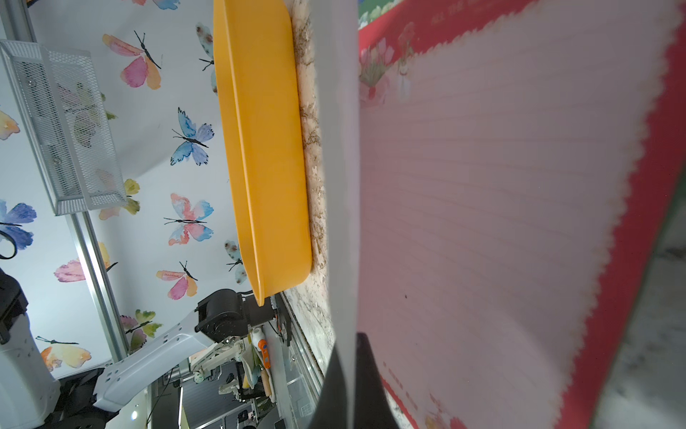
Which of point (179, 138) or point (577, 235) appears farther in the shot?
point (179, 138)

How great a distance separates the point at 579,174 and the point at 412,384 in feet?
0.50

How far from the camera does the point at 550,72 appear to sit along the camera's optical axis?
0.08 m

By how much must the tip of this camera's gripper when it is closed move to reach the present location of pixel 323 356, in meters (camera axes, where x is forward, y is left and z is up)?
(0.241, 0.030, -0.137)

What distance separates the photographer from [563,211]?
0.08 meters

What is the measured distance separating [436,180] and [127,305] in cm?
90.1

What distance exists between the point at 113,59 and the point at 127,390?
0.65 m

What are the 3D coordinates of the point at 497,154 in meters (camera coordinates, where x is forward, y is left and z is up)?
(0.097, -0.062, 0.022)

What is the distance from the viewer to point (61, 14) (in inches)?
19.33

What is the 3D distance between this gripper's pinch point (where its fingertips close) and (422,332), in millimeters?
74

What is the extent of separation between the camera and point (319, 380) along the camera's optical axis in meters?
0.36

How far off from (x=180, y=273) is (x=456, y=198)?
840 mm

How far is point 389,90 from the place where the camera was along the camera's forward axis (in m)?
0.15

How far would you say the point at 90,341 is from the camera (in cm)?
64.7

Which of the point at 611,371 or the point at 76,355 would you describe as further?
the point at 76,355

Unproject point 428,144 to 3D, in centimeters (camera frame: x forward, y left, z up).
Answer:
(12.7, -4.4, 3.4)

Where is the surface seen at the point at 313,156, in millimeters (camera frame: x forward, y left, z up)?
(272, 35, 59)

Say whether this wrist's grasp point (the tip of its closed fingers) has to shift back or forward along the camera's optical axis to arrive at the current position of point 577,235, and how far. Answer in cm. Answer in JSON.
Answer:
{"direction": "back", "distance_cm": 1.7}

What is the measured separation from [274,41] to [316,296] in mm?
287

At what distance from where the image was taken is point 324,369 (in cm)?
33.9

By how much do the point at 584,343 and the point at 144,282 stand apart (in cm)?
90.5

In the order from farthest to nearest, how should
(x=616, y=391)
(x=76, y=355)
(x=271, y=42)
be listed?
(x=76, y=355), (x=271, y=42), (x=616, y=391)

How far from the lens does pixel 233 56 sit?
225mm

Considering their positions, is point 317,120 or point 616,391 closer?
point 616,391

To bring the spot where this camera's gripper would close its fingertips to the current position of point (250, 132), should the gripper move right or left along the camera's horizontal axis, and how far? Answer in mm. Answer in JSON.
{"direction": "left", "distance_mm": 95}

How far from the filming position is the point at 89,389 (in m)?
0.42

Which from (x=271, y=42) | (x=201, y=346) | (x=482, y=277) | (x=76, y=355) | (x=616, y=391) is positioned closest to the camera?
(x=616, y=391)
